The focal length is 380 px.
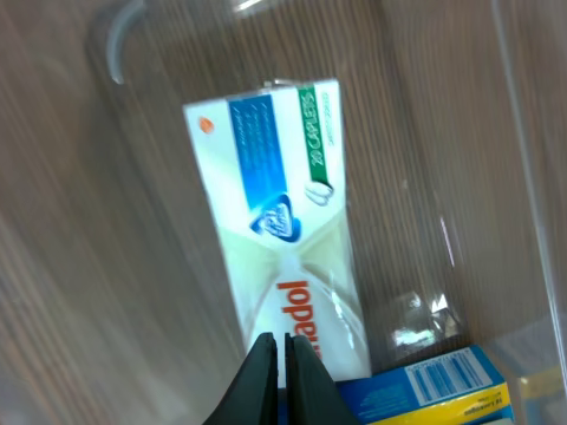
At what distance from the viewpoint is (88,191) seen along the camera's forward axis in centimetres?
16.4

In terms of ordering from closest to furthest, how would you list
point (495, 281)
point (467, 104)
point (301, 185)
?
point (301, 185)
point (467, 104)
point (495, 281)

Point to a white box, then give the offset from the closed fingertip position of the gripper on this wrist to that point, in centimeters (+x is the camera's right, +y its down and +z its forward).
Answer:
(281, 226), offset (-0.2, -3.0, 3.9)

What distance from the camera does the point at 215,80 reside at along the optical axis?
151mm

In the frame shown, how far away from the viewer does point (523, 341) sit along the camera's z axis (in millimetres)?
191

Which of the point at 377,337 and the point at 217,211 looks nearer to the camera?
the point at 217,211

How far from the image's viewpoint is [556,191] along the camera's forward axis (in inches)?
6.58

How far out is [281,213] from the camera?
13.2cm

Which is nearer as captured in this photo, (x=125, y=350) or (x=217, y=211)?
(x=217, y=211)

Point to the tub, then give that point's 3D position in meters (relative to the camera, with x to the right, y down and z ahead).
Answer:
[530,177], at (0.109, -0.015, 0.165)

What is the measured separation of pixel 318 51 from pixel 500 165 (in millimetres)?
92

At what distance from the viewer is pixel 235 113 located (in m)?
0.12

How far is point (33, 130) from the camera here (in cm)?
15.6

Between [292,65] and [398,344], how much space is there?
140 millimetres

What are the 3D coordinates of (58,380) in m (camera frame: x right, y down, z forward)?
(-0.112, 0.084, 0.192)

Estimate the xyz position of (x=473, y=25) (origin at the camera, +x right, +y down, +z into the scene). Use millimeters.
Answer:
(74, -73, 146)

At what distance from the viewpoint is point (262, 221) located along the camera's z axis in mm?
134

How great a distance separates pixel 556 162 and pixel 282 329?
0.14 meters

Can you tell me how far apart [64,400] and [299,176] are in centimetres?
17.3
